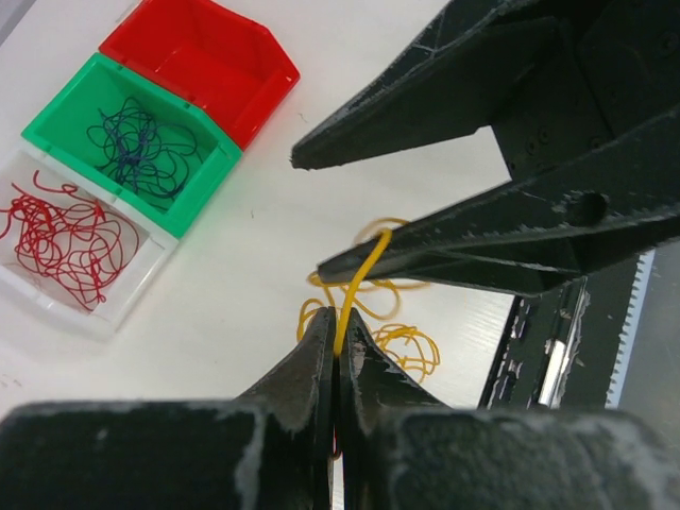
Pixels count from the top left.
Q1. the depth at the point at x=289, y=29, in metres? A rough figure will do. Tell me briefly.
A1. The depth of the point at x=289, y=29 is 0.60 m.

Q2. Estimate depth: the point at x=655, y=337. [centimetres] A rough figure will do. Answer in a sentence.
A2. The point at x=655, y=337 has a depth from the camera of 49 cm.

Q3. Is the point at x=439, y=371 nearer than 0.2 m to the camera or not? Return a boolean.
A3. False

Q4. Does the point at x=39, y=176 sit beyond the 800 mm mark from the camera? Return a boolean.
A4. False

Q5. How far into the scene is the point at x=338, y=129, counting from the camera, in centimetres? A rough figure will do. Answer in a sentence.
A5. In this image, the depth of the point at x=338, y=129 is roughly 14 cm.

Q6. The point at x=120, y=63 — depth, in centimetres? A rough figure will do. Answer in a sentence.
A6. In this image, the depth of the point at x=120, y=63 is roughly 49 cm.

